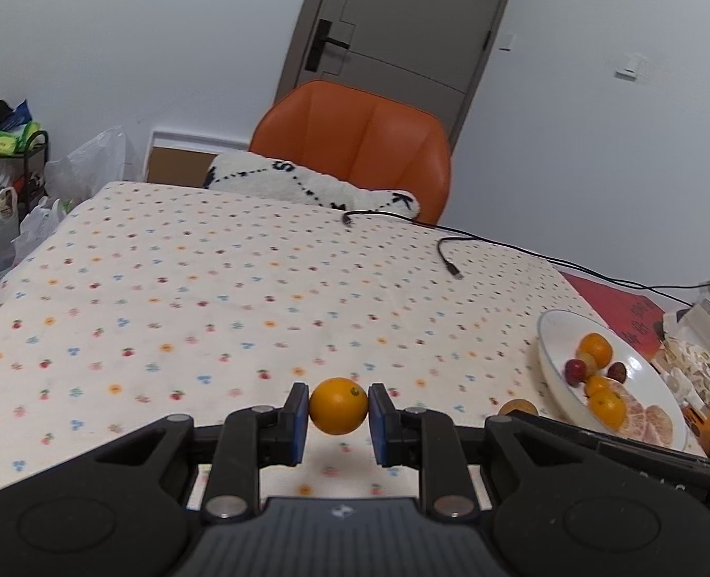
Question: Give the range difference of pixel (402, 32) relative to pixel (54, 268). In centimetres, please.
Answer: 117.5

Question: Distance of pixel (402, 32) relative to pixel (280, 185)? In centimetres, please.
Answer: 115.9

Question: Find the depth of pixel (280, 185). In centimetres, please.
Answer: 79.0

Question: If you stretched a string from pixel (54, 268) straight to pixel (372, 374), how long would it be? In centimetres, please.
Answer: 26.8

Question: distance camera pixel (459, 32)
In centimetres, please.
Answer: 146.4

Question: How far does the camera sit from pixel (372, 374)? In centimetres, please.
Answer: 27.0

Question: How far does the camera sit from pixel (436, 12)? In centimetres, please.
Answer: 138.7

Question: how far away is pixel (459, 32) from pixel (436, 12)
In centimetres, please.
Answer: 15.0

